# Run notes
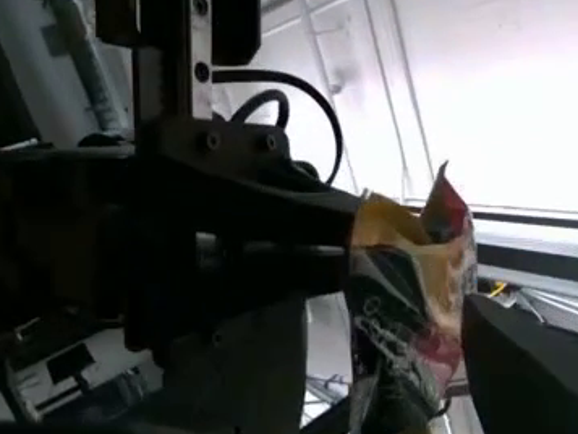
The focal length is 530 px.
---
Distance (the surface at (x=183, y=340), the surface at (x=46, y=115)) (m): 5.03
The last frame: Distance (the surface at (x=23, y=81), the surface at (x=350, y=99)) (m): 2.85
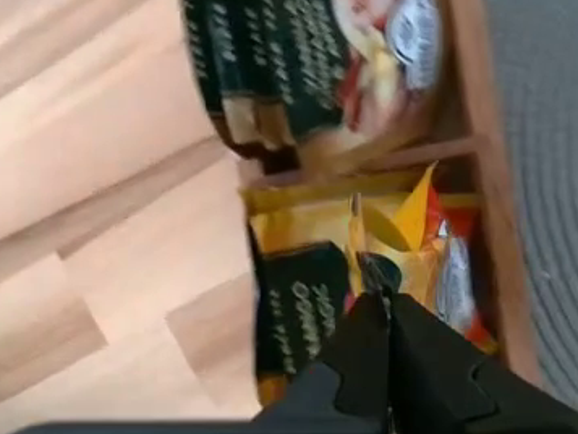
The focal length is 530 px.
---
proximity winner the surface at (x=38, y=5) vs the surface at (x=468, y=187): surface at (x=468, y=187)
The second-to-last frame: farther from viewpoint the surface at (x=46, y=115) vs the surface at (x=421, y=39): surface at (x=46, y=115)
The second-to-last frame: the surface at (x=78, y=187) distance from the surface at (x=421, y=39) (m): 2.90
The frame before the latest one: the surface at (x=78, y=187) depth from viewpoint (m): 0.17
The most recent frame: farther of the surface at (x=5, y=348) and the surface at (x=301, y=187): surface at (x=5, y=348)
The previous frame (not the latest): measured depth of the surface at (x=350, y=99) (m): 3.47
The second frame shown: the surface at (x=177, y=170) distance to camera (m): 0.22
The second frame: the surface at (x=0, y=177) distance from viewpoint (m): 0.24
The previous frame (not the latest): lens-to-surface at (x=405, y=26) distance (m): 2.85
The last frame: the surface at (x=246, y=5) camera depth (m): 0.12
